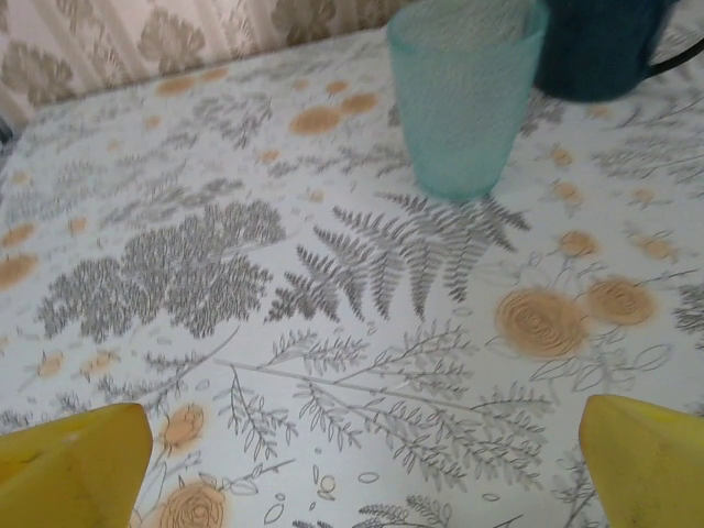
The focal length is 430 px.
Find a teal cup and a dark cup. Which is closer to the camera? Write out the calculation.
Teal cup: at (465, 55), depth ≈ 18.6 cm
Dark cup: at (600, 44), depth ≈ 28.1 cm
Comparison: 18.6 < 28.1
Answer: teal cup
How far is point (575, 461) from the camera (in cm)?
16.6
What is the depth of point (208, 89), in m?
0.419
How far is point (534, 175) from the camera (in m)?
0.274
